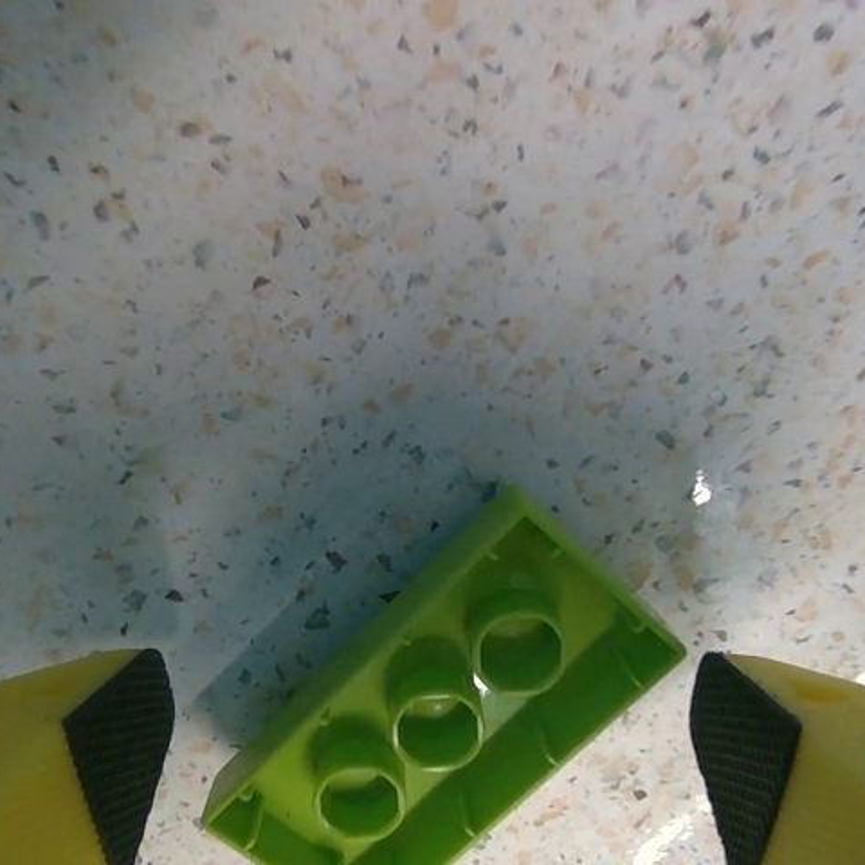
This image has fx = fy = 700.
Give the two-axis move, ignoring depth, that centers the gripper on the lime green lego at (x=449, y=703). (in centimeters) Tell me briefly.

It needs 0.3cm to the right and 0.7cm down.

